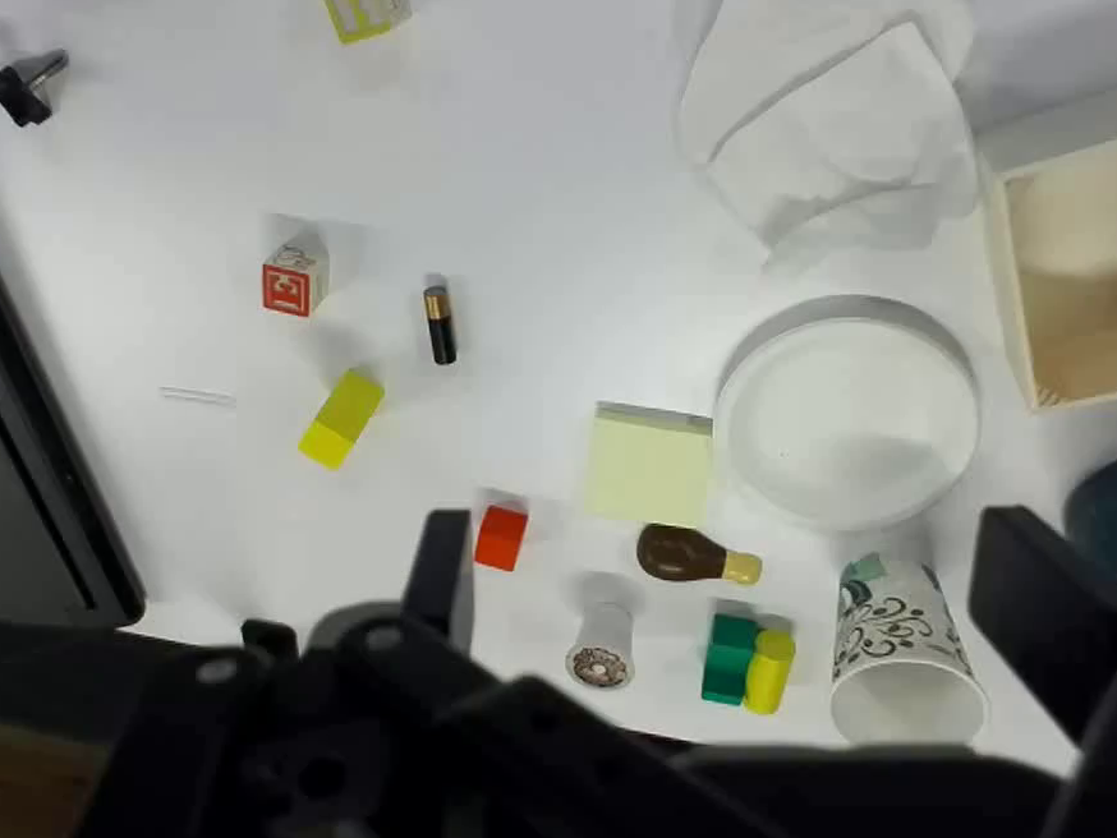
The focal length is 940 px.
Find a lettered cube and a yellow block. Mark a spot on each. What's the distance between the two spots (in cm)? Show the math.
Lettered cube: pixel (295, 268), depth ≈ 54.0 cm
Yellow block: pixel (346, 411), depth ≈ 58.2 cm
Difference across the image ≈ 8.5 cm
Depth difference = 58.2 - 54.0 = 4.2 cm
Straight-line distance = sqrt(difference across the image^2 + depth difference^2) = sqrt(8.5^2 + 4.2^2) = 9.5 cm
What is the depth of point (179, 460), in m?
0.689
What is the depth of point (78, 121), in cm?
54.4
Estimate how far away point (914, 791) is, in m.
0.091
